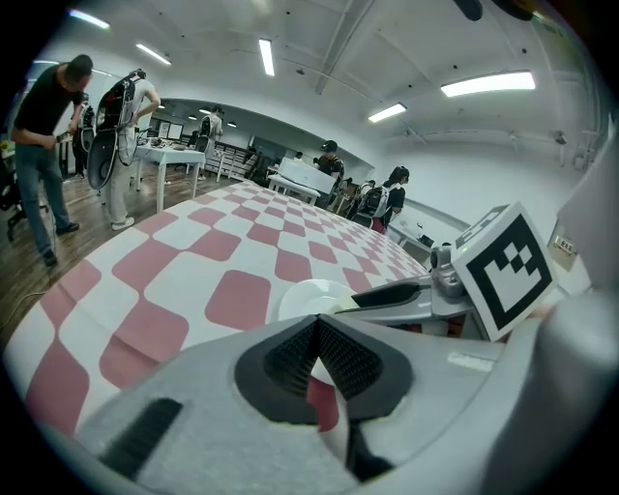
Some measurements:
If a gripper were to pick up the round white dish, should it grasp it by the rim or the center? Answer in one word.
Rim
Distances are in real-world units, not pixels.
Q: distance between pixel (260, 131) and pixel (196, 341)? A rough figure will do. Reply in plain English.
Around 5.53 m, point to point.
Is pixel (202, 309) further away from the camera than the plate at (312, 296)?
nope
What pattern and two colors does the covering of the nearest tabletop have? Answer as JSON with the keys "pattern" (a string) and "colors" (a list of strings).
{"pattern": "checkered", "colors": ["red", "white"]}
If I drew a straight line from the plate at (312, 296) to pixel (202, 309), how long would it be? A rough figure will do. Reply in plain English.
Straight line: 0.13 m.
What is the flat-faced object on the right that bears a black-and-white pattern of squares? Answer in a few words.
A fiducial marker cube
